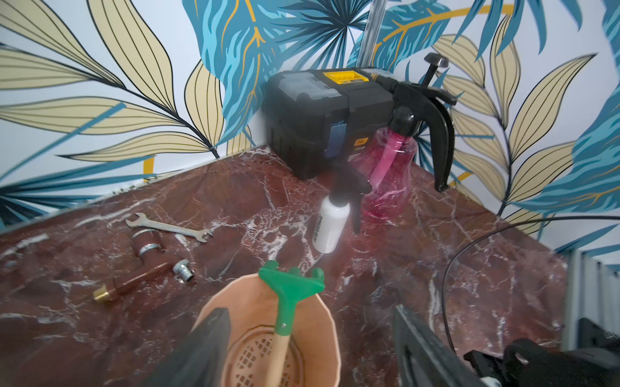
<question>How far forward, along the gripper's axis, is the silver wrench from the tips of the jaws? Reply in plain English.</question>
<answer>Along the tool axis, the silver wrench sits beyond the tool tip by 25.7 cm.</answer>
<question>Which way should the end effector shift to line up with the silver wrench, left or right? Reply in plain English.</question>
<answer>To center on the silver wrench, the arm must translate left.</answer>
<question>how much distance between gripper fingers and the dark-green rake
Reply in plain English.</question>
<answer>The distance from the fingertips to the dark-green rake is 14.4 cm.</answer>
